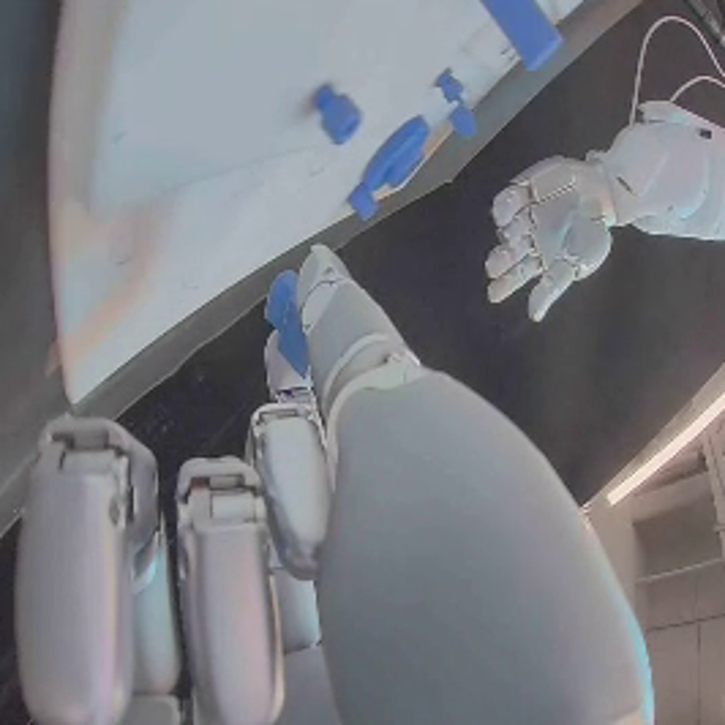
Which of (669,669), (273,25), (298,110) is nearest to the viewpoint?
(273,25)

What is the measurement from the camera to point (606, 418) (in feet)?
3.717

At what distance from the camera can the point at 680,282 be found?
90.7 cm

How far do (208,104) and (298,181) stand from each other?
125mm

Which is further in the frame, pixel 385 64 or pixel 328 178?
pixel 328 178

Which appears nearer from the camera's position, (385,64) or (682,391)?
(385,64)

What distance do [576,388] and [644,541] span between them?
214.7 cm

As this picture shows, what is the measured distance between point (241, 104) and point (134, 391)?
0.728 feet

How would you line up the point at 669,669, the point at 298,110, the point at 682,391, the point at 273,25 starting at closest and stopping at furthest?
the point at 273,25 → the point at 298,110 → the point at 682,391 → the point at 669,669

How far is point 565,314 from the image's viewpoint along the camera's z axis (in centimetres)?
106.3

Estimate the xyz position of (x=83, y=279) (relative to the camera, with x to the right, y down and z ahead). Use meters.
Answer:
(-0.091, -0.024, 0.101)

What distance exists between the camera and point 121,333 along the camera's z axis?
15.9cm

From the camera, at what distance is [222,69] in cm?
7.0

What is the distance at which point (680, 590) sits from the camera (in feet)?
6.189

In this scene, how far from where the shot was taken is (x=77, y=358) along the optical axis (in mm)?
131

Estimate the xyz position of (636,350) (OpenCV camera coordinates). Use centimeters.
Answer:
(90.8, -5.7, 102.4)

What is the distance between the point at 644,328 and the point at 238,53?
132.2 cm

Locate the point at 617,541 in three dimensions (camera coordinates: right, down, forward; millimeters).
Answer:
(1843, 992, 2125)

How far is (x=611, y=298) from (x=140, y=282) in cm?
123.4

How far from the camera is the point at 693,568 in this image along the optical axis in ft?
6.042

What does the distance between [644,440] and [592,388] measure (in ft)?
0.969

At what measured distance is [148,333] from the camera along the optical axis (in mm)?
194

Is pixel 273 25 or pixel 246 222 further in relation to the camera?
pixel 246 222
